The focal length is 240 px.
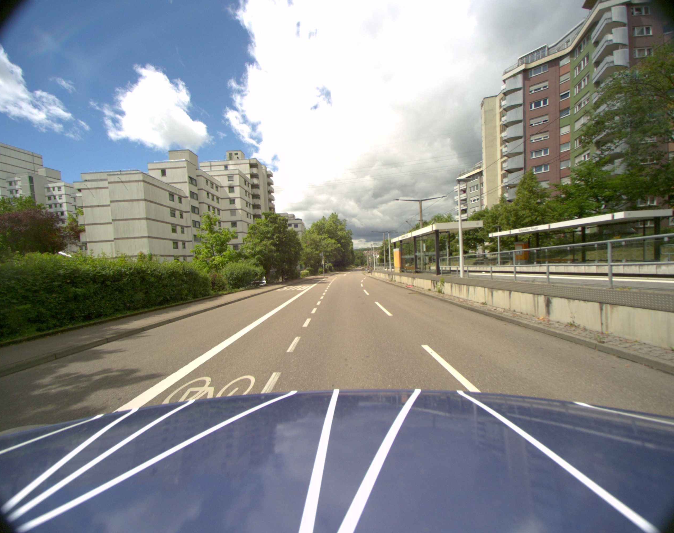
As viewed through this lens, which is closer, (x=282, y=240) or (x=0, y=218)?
(x=282, y=240)

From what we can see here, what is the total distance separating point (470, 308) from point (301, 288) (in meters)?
14.3

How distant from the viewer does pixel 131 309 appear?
8889mm

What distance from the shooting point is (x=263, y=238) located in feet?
90.0

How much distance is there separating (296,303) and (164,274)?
5841 mm

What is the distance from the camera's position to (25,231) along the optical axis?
1446 inches

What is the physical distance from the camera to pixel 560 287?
252 inches

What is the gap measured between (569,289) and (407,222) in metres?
25.3

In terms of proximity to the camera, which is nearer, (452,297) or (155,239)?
(452,297)

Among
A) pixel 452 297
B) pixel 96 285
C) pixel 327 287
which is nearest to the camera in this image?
pixel 96 285

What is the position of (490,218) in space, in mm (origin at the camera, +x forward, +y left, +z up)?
(35587, -22572, 7056)

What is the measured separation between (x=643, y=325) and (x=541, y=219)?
3038 centimetres

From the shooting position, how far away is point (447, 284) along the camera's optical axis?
11.1 metres

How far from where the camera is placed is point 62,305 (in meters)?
6.59

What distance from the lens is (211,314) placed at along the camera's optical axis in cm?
972

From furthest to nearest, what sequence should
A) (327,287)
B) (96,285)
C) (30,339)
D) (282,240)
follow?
1. (282,240)
2. (327,287)
3. (96,285)
4. (30,339)

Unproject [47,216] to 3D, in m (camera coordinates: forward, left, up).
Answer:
(39.45, 47.38, 8.16)

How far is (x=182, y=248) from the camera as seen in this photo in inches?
1720

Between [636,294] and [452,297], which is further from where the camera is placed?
[452,297]

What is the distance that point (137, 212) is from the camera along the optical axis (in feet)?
118

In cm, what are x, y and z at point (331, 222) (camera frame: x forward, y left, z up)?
(7717, 181, 1410)

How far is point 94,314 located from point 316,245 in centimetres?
4068

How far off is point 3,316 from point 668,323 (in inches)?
493
